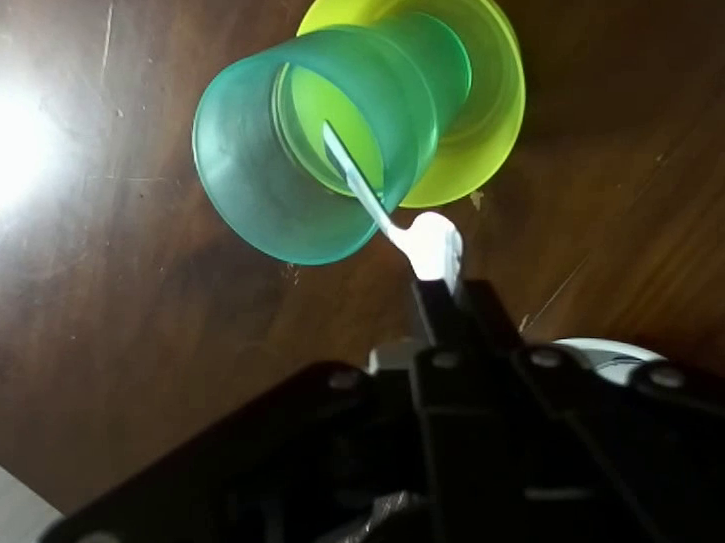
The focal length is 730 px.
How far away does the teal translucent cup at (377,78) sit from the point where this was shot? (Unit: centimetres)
29.1 cm.
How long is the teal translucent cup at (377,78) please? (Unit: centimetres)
13.3 cm.
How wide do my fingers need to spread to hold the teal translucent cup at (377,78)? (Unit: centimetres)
8.4 cm.
